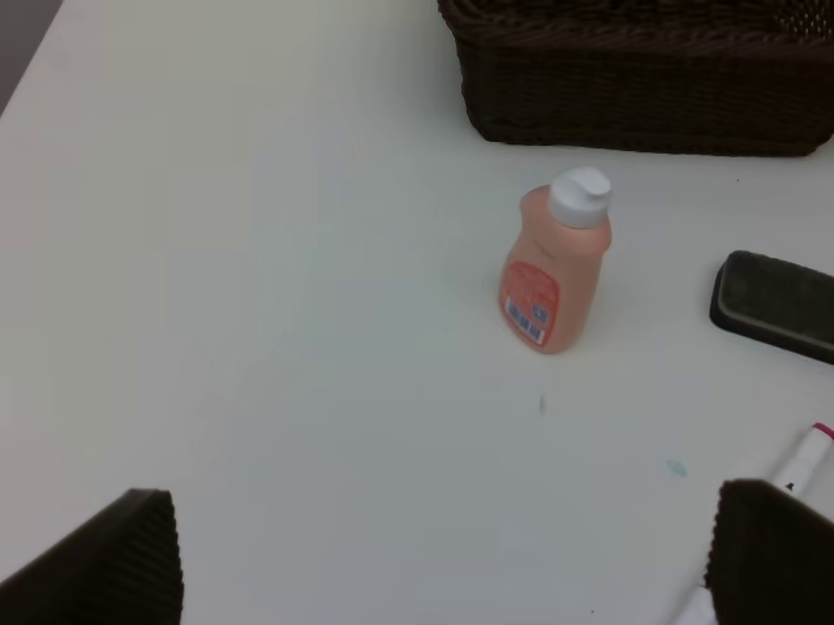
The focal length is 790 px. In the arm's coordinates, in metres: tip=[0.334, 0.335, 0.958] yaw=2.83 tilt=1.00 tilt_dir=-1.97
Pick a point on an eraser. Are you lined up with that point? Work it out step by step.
Eraser: pixel (774, 301)
Going straight down, the gripper lands: below the image
Gap right in the image ≈ 0.220 m
Gap up in the image ≈ 0.206 m
Image right, in the arm's axes = (cos(yaw), sin(yaw)) = (cos(2.83), sin(2.83)) = (-0.952, 0.307)
Image up, in the arm's axes = (-sin(yaw), cos(yaw)) = (-0.307, -0.952)
Move = gap right * image right + gap up * image up = 0.220 * (-0.952, 0.307) + 0.206 * (-0.307, -0.952) = (-0.273, -0.129) m
Target = tip + move = (0.334, 0.335) + (-0.273, -0.129) = (0.061, 0.206) m
Distance to move = sqrt((-0.273)^2 + (-0.129)^2) = 0.302 m
Lined up (within 0.02 m)? 0.302 >= 0.02, so no
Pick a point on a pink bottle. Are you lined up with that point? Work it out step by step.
Pink bottle: pixel (557, 268)
Going straight down, the gripper lands: below the image
Gap right in the image ≈ 0.082 m
Gap up in the image ≈ 0.179 m
Image right, in the arm's axes = (cos(yaw), sin(yaw)) = (cos(2.83), sin(2.83)) = (-0.952, 0.307)
Image up, in the arm's axes = (-sin(yaw), cos(yaw)) = (-0.307, -0.952)
Move = gap right * image right + gap up * image up = 0.082 * (-0.952, 0.307) + 0.179 * (-0.307, -0.952) = (-0.133, -0.145) m
Target = tip + move = (0.334, 0.335) + (-0.133, -0.145) = (0.201, 0.190) m
Distance to move = sqrt((-0.133)^2 + (-0.145)^2) = 0.197 m
Lined up (within 0.02 m)? 0.197 >= 0.02, so no
